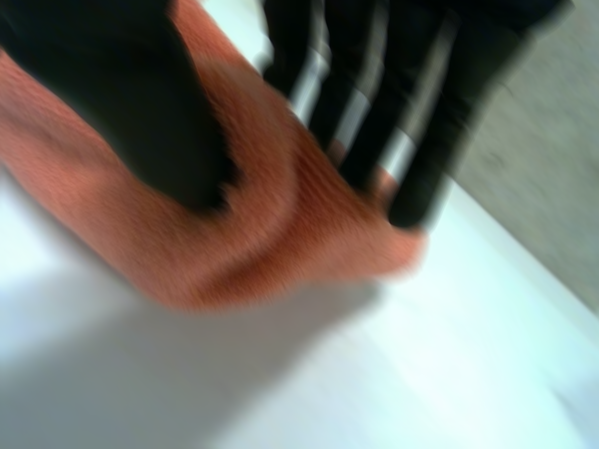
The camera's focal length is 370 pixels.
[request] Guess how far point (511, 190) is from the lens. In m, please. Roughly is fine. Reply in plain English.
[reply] The range from the camera to point (511, 190) is 0.64 m.
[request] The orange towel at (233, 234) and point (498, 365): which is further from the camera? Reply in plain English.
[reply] Of the orange towel at (233, 234) and point (498, 365), the one with the larger depth is point (498, 365).
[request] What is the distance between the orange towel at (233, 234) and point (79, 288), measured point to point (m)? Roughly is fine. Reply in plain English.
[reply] The Euclidean distance from the orange towel at (233, 234) to point (79, 288) measures 0.08 m.
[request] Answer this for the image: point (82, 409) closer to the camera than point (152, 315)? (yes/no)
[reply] yes
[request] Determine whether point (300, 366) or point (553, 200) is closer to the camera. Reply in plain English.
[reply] Of the two, point (300, 366) and point (553, 200), the one nearest the camera is point (300, 366).
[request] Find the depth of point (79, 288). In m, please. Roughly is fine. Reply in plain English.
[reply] The camera is separated from point (79, 288) by 0.14 m.
